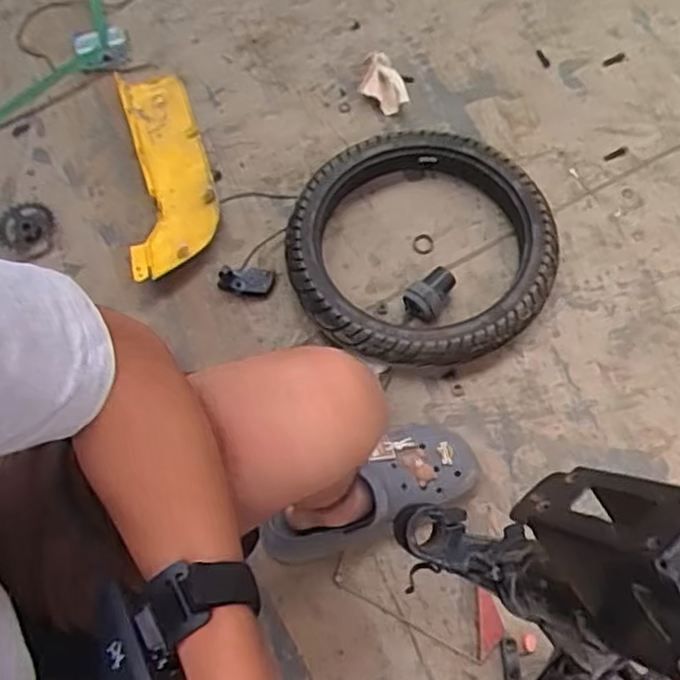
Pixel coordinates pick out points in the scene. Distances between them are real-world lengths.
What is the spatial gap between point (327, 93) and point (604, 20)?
18.57 inches

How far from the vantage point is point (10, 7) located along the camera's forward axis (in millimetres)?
1111

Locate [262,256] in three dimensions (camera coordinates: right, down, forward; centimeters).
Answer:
(-10.9, -11.7, 96.5)

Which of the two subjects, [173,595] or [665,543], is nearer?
[665,543]

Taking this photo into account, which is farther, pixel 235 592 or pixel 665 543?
pixel 235 592

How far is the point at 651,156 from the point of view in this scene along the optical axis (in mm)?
1033

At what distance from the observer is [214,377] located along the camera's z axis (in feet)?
1.49

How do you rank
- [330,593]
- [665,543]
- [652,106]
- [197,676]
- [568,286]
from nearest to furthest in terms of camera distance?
[665,543], [197,676], [330,593], [568,286], [652,106]

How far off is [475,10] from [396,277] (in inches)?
19.03

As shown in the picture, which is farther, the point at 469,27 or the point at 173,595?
the point at 469,27

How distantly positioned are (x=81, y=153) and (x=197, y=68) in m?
0.22

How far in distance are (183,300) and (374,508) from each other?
0.40 meters

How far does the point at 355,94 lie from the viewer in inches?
40.99

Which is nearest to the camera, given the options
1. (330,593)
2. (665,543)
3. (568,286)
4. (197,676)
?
(665,543)

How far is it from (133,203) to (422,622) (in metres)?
0.68

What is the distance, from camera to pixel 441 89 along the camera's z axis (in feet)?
3.51

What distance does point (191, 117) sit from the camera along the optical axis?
3.415 ft

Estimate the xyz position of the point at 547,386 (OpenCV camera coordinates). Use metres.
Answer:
(0.273, 0.062, 0.907)

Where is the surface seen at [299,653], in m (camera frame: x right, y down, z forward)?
(-0.047, 0.365, 0.798)

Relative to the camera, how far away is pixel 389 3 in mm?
1085

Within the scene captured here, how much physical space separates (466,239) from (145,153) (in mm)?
487

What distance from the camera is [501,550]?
0.49 meters

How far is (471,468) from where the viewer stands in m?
0.82
